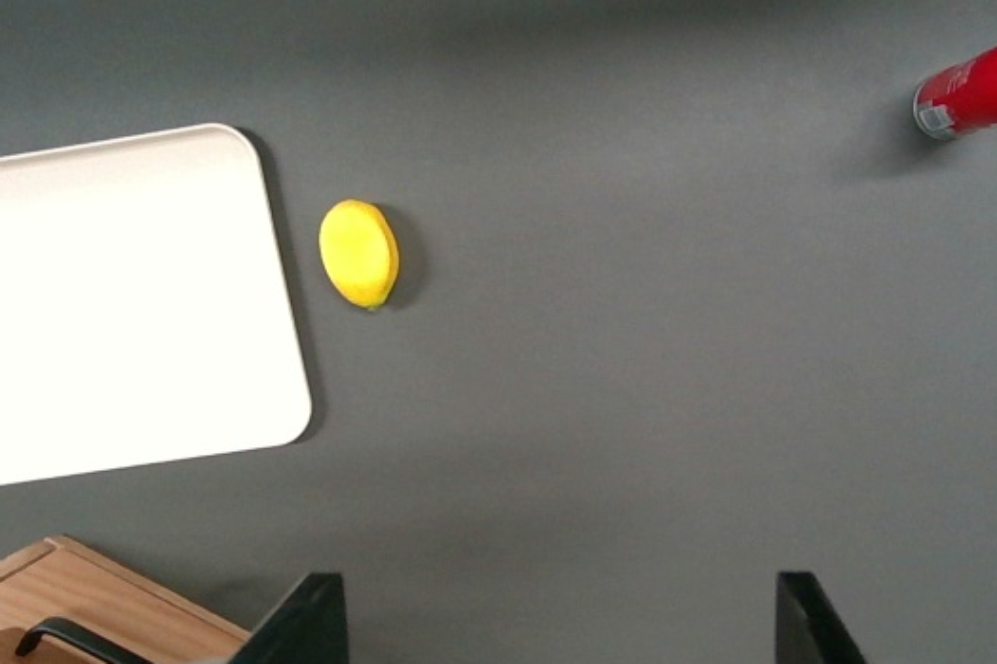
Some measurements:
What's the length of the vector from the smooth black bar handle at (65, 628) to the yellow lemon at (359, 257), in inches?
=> The distance is about 13.7 inches.
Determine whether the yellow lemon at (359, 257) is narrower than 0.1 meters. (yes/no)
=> Yes.
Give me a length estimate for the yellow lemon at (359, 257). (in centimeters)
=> close to 8.2 centimeters
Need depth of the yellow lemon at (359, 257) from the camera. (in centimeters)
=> The camera is 57.0 centimeters from the yellow lemon at (359, 257).
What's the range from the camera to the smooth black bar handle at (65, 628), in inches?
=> It's 21.0 inches away.
